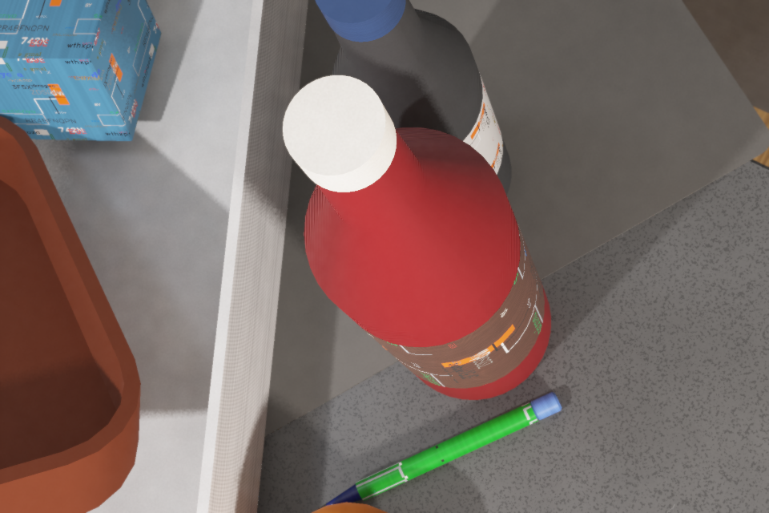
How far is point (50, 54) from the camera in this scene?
66.6cm

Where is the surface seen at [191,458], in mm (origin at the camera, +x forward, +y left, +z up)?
(694, 96, -100)

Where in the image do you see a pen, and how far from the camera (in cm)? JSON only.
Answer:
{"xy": [450, 450], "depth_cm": 66.4}

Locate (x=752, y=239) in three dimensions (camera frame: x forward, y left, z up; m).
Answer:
(0.670, -0.176, 0.008)

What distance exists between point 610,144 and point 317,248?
0.246m

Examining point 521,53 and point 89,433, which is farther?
point 521,53

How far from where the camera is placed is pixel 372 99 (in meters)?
0.398

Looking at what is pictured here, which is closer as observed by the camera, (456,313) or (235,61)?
(456,313)

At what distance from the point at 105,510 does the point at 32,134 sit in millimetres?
196

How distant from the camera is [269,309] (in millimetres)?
693

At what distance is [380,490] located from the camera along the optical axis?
66.9cm

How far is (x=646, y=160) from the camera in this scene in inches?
27.06

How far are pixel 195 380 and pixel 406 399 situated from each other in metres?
0.107

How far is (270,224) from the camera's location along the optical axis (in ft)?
2.260

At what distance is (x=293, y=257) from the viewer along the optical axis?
711 millimetres

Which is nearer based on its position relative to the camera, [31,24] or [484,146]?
[484,146]

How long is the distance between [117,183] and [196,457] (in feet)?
0.499

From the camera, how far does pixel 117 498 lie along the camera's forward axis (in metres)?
0.696
